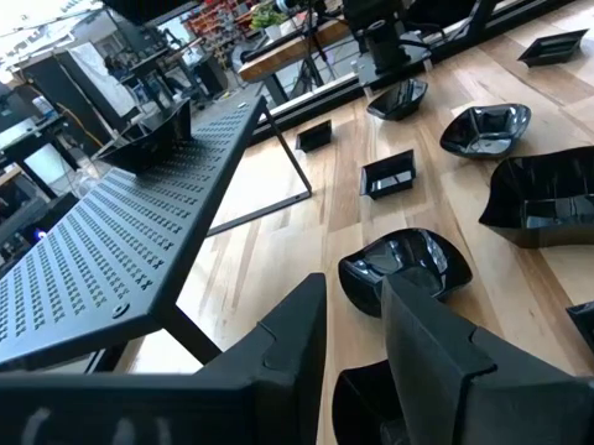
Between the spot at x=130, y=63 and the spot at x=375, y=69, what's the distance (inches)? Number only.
149.4
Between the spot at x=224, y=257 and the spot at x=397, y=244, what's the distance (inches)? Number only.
10.0
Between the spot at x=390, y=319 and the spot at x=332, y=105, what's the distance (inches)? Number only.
27.9
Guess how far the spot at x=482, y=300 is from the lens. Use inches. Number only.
10.6
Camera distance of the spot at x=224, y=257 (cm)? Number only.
50.0
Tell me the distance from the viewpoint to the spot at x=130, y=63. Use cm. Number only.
386.6
